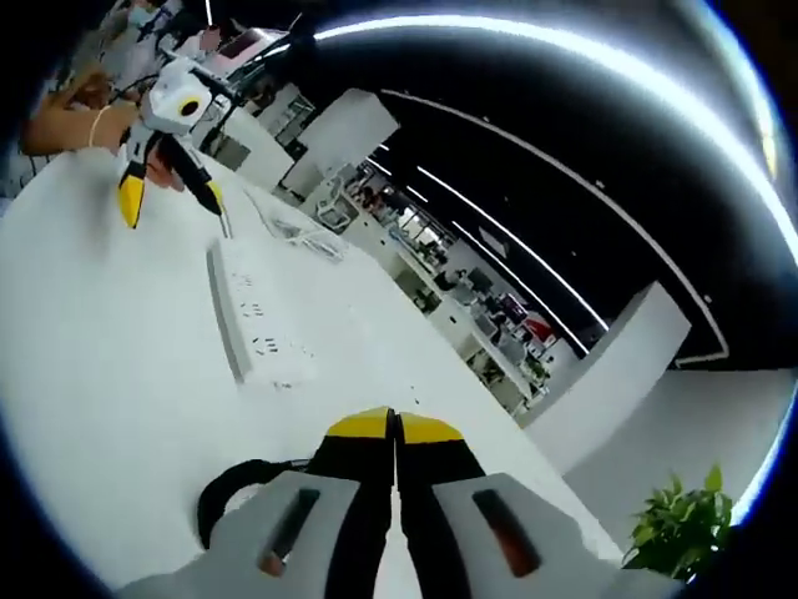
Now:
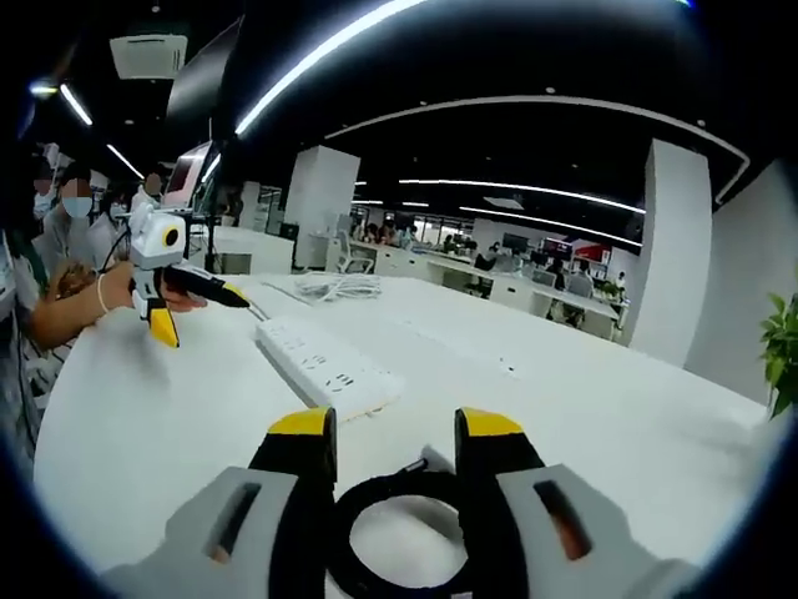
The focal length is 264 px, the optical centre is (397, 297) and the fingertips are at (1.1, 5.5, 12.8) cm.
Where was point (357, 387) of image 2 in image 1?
[279, 358]
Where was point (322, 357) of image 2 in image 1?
[260, 309]
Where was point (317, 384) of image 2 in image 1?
[244, 337]
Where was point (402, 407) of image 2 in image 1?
[308, 393]
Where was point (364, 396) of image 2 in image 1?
[283, 369]
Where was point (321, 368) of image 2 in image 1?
[254, 321]
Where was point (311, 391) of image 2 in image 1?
[236, 341]
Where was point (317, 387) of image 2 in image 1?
[243, 340]
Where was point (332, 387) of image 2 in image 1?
[257, 347]
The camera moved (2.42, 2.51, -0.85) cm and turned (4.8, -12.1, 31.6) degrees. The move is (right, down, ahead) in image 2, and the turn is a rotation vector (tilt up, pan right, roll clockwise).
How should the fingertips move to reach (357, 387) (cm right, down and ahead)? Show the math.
Match in image 1: (279, 358)
Lens distortion: too large to triangulate
Depth by eye ≈ 23.0 cm
Right of the camera ≈ -3.7 cm
Down from the camera ≈ 8.2 cm
Offset = (right, down, depth) - fingertips = (-3.7, 8.2, 23.0) - (1.1, 5.5, 12.8) = (-4.8, 2.7, 10.2) cm
If I closed now, would that point be between the fingertips? no
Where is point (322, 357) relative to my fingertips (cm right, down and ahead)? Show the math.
Match in image 1: (260, 309)
Lens distortion: too large to triangulate
Depth by eye ≈ 26.9 cm
Right of the camera ≈ -8.0 cm
Down from the camera ≈ 6.4 cm
Offset = (right, down, depth) - fingertips = (-8.0, 6.4, 26.9) - (1.1, 5.5, 12.8) = (-9.1, 0.9, 14.1) cm
If I closed now, would that point be between the fingertips? no
